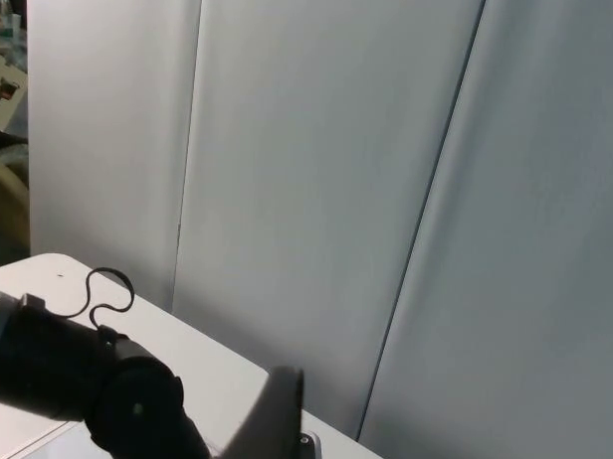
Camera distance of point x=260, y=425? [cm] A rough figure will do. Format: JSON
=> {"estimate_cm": 9}
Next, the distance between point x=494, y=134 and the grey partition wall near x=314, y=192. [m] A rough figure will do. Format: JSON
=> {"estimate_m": 0.25}
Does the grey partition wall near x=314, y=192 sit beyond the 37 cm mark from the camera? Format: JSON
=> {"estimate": true}
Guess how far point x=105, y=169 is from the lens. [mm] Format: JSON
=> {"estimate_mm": 1042}
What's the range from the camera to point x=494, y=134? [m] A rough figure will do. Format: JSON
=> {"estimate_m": 0.64}
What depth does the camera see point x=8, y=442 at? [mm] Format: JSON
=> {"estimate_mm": 682}
